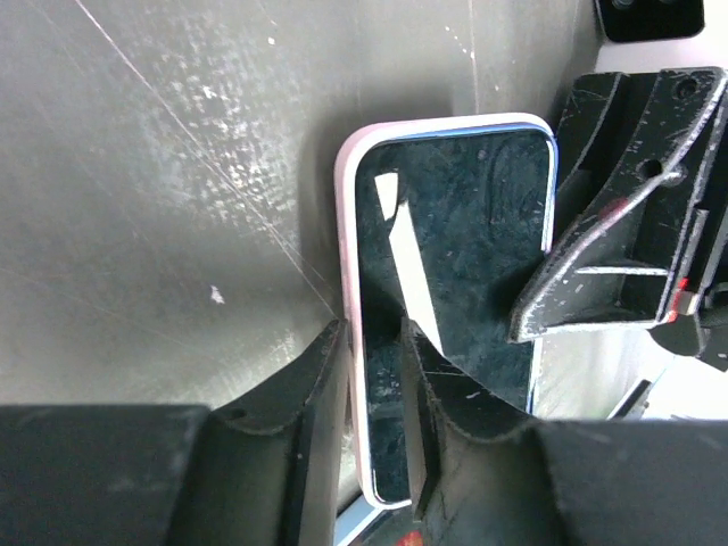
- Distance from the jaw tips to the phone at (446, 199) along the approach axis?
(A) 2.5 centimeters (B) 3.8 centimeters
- A
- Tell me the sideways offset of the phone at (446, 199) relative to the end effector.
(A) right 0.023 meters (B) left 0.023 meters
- A
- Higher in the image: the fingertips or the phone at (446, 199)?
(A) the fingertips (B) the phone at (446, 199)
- B
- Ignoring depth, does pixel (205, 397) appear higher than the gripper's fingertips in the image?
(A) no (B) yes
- A
